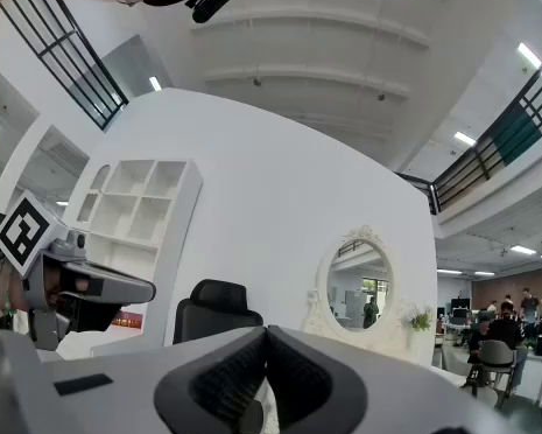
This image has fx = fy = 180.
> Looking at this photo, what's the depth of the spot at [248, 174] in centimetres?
140.6 centimetres
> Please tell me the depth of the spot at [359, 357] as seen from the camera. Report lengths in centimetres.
5.8 centimetres
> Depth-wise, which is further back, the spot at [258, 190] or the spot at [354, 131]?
the spot at [354, 131]
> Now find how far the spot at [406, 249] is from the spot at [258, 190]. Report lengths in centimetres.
117.0 centimetres
